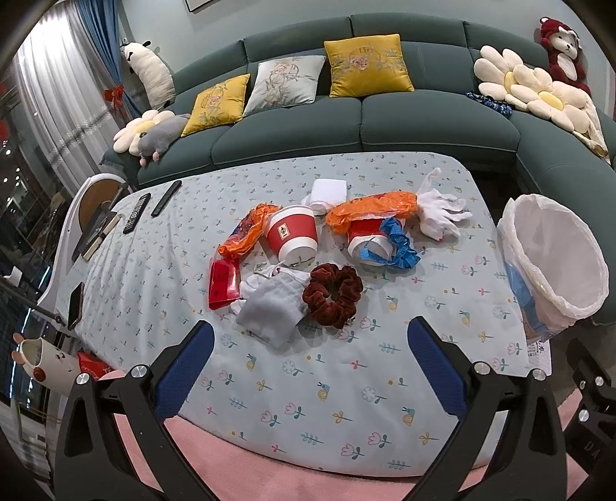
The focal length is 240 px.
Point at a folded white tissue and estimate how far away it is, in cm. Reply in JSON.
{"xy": [327, 192], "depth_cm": 40.9}
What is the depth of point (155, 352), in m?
0.292
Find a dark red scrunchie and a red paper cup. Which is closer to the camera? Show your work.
Dark red scrunchie: pixel (332, 295), depth ≈ 28.9 cm
Red paper cup: pixel (293, 236), depth ≈ 33.6 cm
Compare the depths: 28.9 < 33.6
Closer: dark red scrunchie
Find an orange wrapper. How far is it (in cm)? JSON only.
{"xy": [372, 206], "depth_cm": 31.2}
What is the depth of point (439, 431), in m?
0.162
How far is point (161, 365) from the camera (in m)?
0.071
